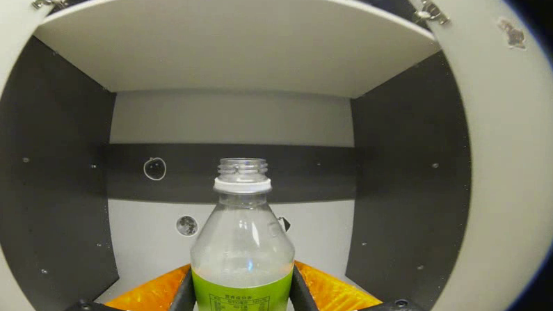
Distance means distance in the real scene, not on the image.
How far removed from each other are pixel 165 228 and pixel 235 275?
0.300 meters

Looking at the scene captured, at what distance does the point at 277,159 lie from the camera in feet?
1.286

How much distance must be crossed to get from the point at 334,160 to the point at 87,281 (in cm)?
49.6

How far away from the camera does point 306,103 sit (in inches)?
16.41

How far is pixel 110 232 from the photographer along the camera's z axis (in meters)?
0.306

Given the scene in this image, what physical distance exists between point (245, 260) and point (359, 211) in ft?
1.165

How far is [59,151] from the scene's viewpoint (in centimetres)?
18.3

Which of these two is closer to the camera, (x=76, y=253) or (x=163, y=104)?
(x=76, y=253)

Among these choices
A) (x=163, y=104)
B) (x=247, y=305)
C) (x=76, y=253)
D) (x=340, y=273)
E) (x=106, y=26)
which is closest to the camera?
(x=247, y=305)

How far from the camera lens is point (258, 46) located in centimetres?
24.6

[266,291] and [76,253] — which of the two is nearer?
[266,291]

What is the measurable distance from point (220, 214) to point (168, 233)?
28.7cm

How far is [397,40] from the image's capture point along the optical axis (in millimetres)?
208

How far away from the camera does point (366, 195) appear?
0.386 meters

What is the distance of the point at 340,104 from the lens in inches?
17.22

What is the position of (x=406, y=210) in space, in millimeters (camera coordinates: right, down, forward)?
(190, 85, 276)

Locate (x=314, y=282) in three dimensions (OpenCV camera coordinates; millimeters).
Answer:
(24, 81, 108)

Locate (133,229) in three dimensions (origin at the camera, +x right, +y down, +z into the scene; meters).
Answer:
(-0.249, 0.146, 0.318)

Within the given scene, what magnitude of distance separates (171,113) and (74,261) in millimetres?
319

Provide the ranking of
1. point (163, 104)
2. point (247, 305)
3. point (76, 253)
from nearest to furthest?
1. point (247, 305)
2. point (76, 253)
3. point (163, 104)

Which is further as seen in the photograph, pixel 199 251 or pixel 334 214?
pixel 334 214

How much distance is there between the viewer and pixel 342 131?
43.2 cm

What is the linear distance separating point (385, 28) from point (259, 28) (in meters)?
0.141
